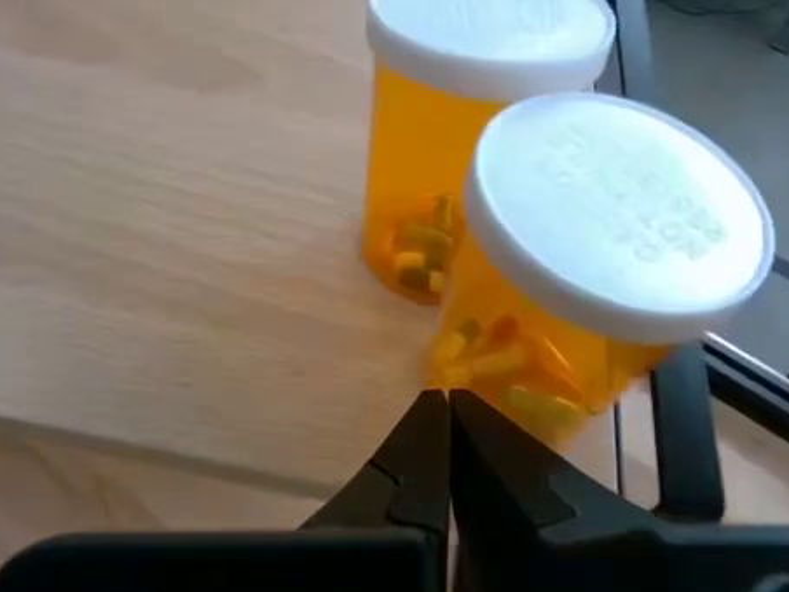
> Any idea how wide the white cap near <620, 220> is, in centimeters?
4.3 cm
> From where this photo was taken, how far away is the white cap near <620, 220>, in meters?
0.078 m
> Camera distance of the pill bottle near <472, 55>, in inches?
3.6 in
